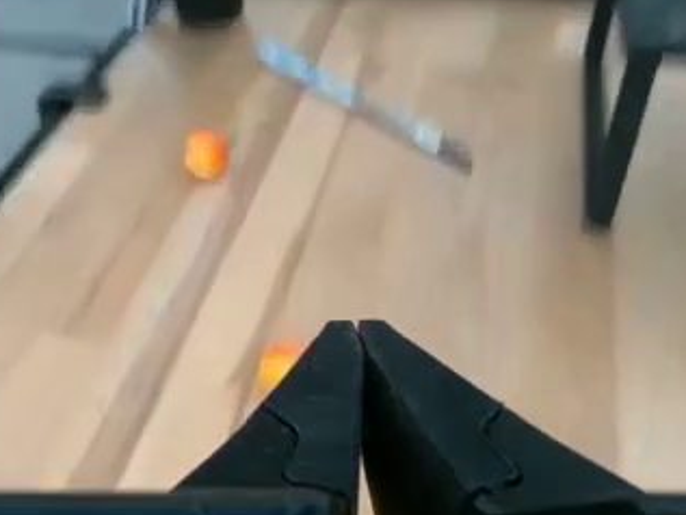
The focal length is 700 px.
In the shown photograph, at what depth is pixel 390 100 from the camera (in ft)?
1.816

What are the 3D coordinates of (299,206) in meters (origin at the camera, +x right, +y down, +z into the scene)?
(-0.031, -0.035, 0.476)

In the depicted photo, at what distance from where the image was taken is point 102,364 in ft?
1.287

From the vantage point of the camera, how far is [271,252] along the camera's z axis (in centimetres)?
44.9

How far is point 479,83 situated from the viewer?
566mm

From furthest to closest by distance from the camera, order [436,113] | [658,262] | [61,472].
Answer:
1. [436,113]
2. [658,262]
3. [61,472]

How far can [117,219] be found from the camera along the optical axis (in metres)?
0.473

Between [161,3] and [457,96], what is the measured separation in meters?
0.322

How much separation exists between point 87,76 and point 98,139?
0.282 feet

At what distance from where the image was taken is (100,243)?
45.7cm

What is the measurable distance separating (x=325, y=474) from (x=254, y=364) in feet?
1.100

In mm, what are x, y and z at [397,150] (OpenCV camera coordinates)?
(38, -78, 512)

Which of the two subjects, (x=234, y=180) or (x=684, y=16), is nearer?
(x=684, y=16)

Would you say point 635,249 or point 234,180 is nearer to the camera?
point 635,249

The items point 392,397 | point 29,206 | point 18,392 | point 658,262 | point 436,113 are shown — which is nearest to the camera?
point 392,397

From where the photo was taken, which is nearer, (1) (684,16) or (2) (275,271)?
(1) (684,16)

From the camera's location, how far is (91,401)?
0.377 metres

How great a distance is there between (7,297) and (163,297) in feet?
0.334

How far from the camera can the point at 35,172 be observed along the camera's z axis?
51.0 cm

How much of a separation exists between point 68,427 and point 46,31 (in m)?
2.257

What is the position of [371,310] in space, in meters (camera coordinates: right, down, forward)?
(0.015, 0.031, 0.415)

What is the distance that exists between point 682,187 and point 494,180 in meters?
0.121

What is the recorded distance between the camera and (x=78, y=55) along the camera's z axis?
215.7 centimetres
